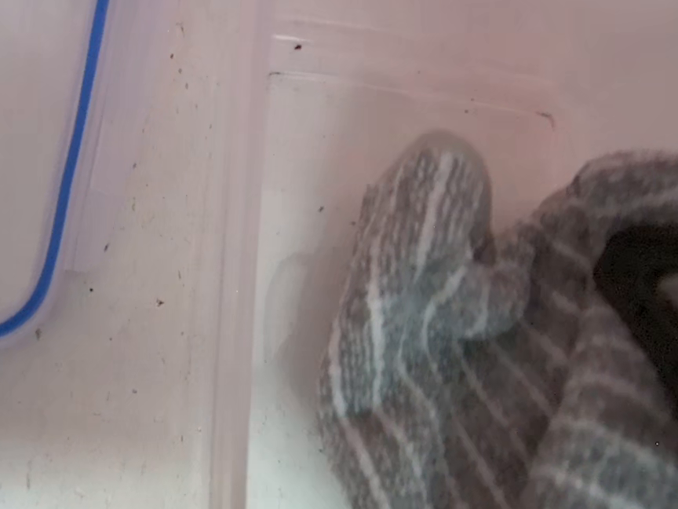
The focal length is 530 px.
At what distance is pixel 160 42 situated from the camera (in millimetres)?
159

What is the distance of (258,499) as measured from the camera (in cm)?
15.9

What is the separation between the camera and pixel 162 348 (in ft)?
0.49

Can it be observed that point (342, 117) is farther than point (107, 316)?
Yes

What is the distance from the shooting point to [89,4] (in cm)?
14.9

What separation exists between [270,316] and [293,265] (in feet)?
0.06

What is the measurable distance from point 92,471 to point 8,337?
43 millimetres

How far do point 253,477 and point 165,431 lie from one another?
31 millimetres

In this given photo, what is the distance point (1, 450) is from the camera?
0.13 m

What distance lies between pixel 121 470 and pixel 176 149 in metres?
0.09

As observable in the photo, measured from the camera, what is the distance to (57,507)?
132 millimetres

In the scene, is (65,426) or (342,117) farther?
(342,117)

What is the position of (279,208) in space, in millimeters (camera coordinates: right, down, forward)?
(-20, -14, 172)

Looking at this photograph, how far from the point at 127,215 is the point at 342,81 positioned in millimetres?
86

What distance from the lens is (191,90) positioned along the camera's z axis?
0.16 m

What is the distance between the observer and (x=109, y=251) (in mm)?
145

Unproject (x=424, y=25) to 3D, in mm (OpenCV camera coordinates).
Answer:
(28, -78, 207)

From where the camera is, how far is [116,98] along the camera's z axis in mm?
150

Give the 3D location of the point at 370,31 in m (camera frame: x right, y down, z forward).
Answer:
(0.009, -0.073, 0.195)

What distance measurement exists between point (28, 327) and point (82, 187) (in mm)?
41
